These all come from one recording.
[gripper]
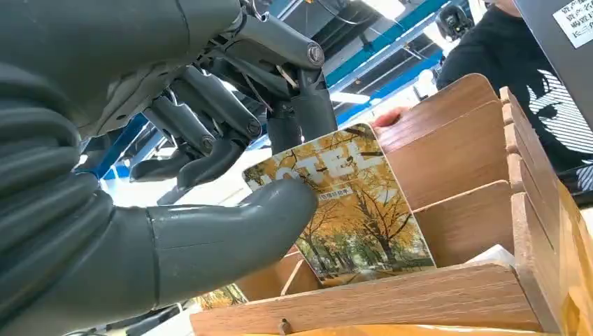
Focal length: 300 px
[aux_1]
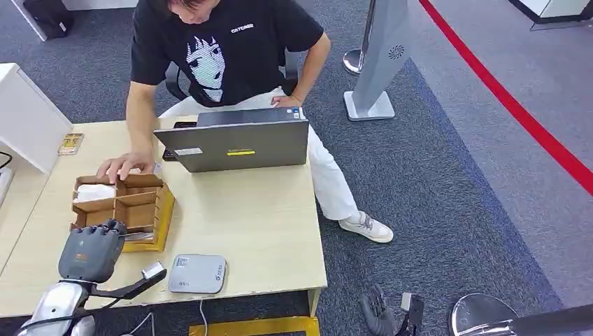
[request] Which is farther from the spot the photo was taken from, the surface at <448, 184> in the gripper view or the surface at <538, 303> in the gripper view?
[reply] the surface at <448, 184> in the gripper view
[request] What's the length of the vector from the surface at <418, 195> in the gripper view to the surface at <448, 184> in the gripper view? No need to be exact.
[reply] 18 mm
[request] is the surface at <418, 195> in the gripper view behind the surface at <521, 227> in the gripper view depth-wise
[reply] yes
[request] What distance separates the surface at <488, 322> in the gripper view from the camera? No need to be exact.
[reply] 76 mm
